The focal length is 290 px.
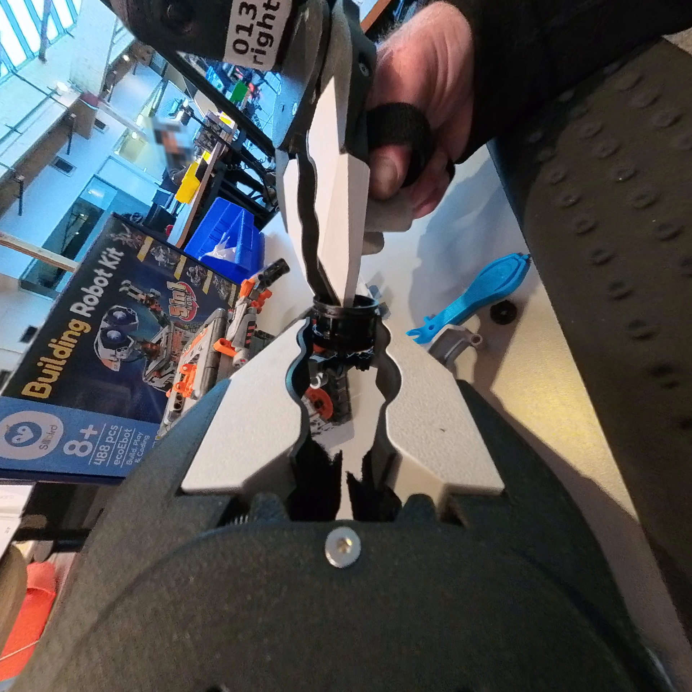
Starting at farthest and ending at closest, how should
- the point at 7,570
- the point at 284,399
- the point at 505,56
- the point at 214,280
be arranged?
the point at 214,280 > the point at 7,570 > the point at 505,56 > the point at 284,399

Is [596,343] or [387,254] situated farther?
[387,254]

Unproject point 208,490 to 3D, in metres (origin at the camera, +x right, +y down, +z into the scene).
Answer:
(-0.029, 0.031, 0.062)

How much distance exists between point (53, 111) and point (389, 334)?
7.95m

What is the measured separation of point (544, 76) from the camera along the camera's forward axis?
0.18 metres

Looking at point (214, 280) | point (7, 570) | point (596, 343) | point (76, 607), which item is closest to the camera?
point (76, 607)

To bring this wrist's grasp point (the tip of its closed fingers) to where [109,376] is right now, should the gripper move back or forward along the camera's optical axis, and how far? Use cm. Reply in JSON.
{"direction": "forward", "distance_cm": 17.3}

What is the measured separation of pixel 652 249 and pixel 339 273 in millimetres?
144

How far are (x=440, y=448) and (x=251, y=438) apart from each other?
0.05m

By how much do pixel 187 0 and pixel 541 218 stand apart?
8.33 inches

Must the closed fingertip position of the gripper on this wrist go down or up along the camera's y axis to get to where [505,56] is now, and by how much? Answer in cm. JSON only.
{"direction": "up", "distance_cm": 15.1}

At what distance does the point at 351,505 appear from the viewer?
0.22m

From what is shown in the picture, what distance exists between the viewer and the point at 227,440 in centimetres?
7.2

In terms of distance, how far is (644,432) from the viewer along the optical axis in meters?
0.12

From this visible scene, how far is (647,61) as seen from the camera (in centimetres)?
16.7

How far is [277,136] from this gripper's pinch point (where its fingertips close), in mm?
125

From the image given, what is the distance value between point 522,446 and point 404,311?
194 millimetres

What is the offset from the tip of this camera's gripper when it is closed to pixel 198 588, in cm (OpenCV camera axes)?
(-2.3, 5.3, -10.7)

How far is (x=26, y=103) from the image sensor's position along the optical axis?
4.71 m

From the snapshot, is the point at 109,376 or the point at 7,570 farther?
the point at 109,376

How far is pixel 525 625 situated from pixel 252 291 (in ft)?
0.88

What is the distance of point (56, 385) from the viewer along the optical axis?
29.0 cm

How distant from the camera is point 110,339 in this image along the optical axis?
33.6cm

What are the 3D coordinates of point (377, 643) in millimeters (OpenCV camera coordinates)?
(4, 41, 40)

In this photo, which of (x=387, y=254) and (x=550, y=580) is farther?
(x=387, y=254)

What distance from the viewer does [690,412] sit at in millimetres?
109

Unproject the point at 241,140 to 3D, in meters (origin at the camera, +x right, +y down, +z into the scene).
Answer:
(-1.024, -2.021, 2.849)
